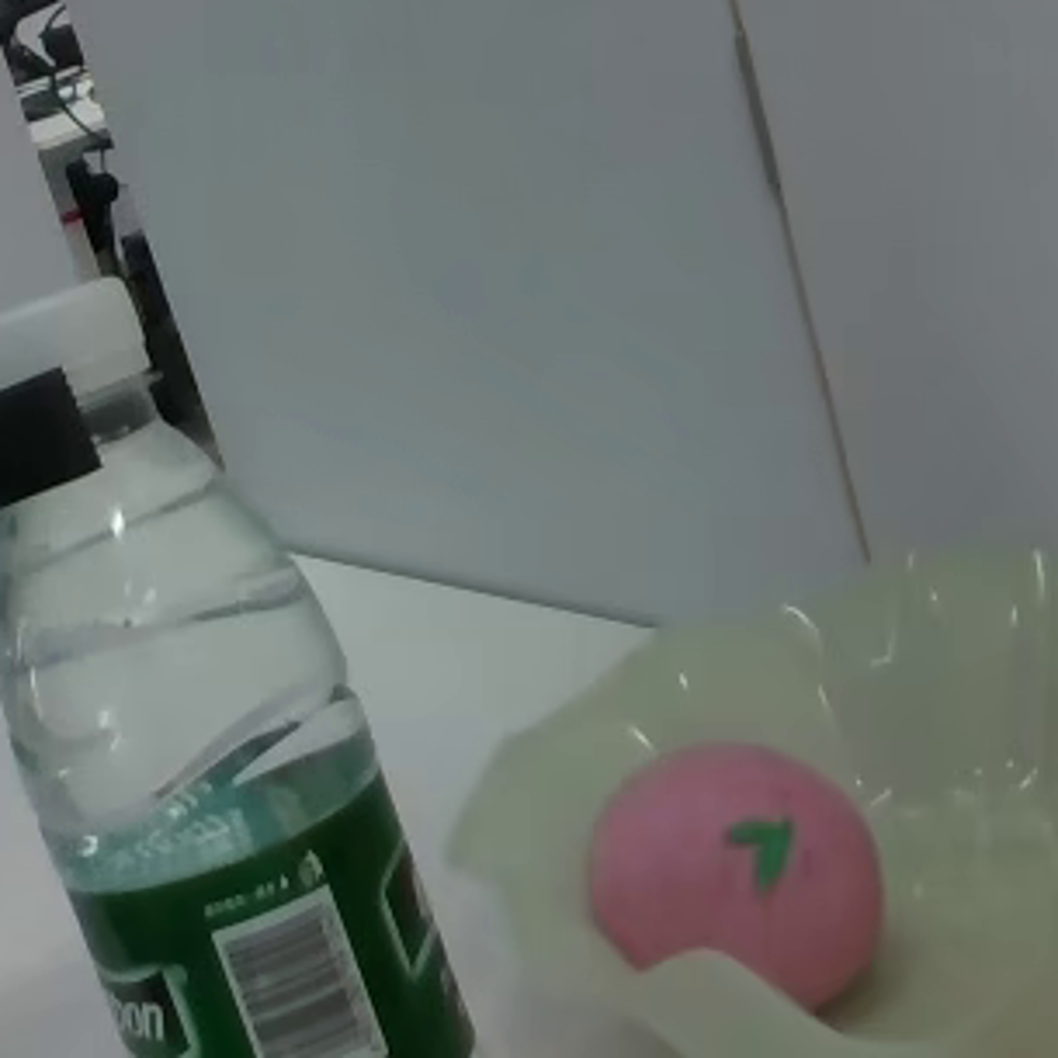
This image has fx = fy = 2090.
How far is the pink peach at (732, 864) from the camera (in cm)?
46.8
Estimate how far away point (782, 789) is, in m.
0.486
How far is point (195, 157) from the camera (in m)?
0.870
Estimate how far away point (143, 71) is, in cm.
87.6
